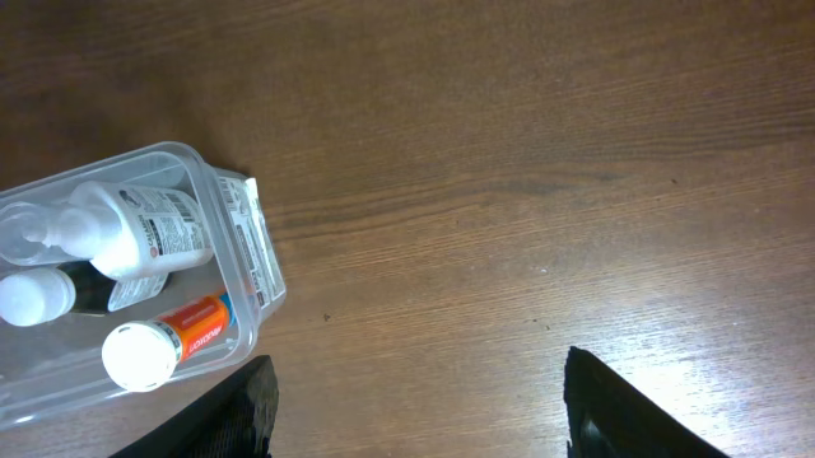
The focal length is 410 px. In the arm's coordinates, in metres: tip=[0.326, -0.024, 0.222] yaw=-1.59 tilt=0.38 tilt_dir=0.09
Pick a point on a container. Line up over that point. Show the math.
Container: at (55, 381)
Going straight down, the gripper lands at: (417, 256)
Offset right in the picture ≈ -0.308 m
Offset up in the picture ≈ -0.113 m
Picture right, in the arm's axes = (cos(yaw), sin(yaw)) = (cos(-1.59), sin(-1.59)) = (-0.019, -1.000)
Picture up, in the arm's axes = (-sin(yaw), cos(yaw)) = (1.000, -0.019)
Move = offset right × picture right + offset up × picture up = -0.308 × (-0.019, -1.000) + (-0.113) × (1.000, -0.019) = (-0.107, 0.310) m
Goal = tip + move = (0.326, -0.024) + (-0.107, 0.310) = (0.219, 0.286) m
Length of the move = √((-0.107)² + 0.310²) = 0.328 m
Lined up before moving (within 0.02 m)? 0.328 ≥ 0.02, so no
